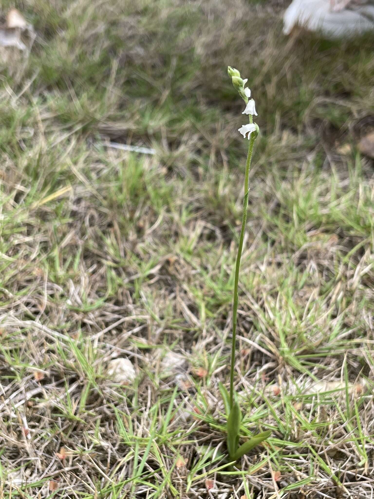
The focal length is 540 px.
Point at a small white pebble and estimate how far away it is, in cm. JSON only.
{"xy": [121, 370], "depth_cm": 27.5}
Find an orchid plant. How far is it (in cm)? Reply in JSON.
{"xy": [231, 398], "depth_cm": 22.8}
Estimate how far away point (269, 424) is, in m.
0.253
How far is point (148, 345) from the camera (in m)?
0.281
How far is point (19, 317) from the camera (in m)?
0.286
